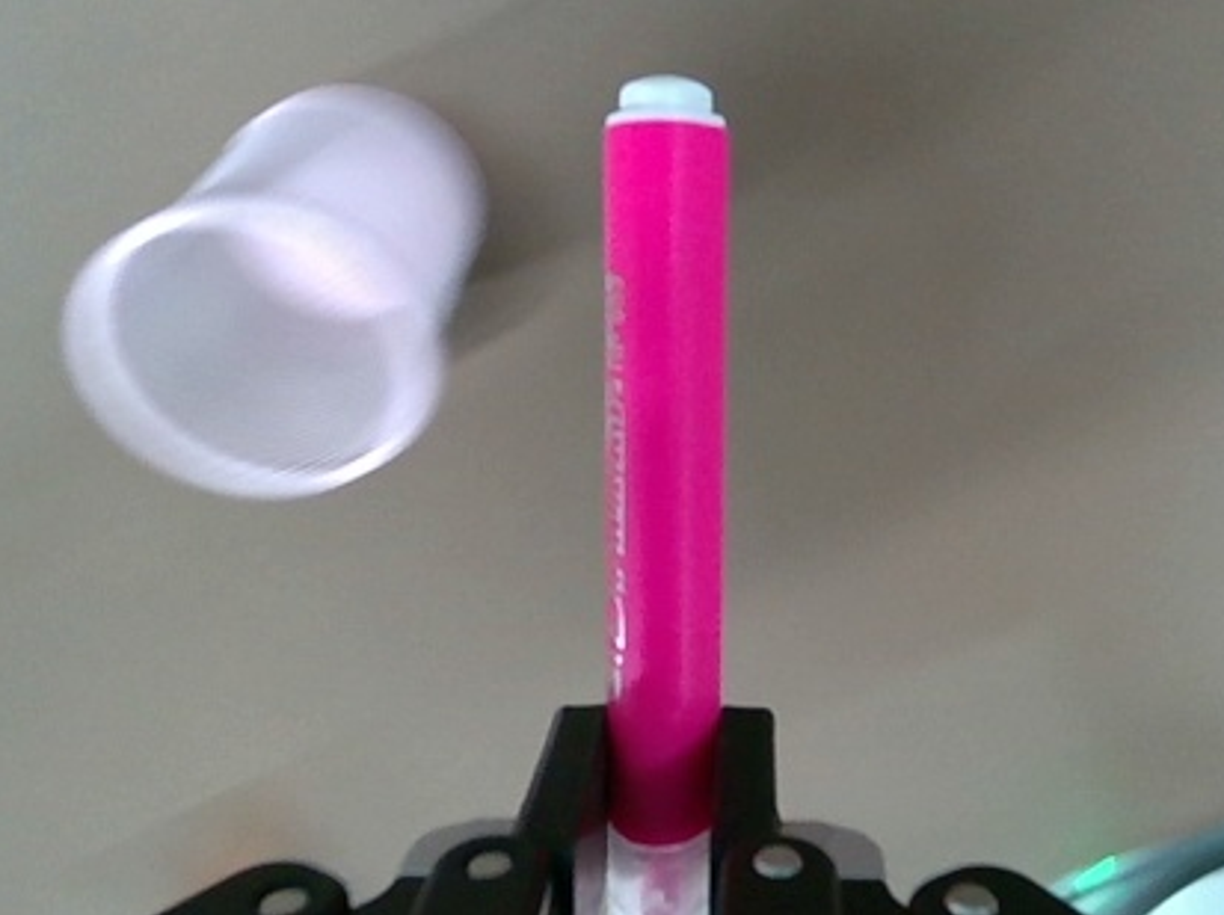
Would the pink cup appear on the left or right if this photo were shown mirrored? Return JSON.
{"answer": "right"}
Moving the pink cup away from the photo's centre by pushing: which side is the pusher on, right or left? Return JSON.
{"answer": "right"}
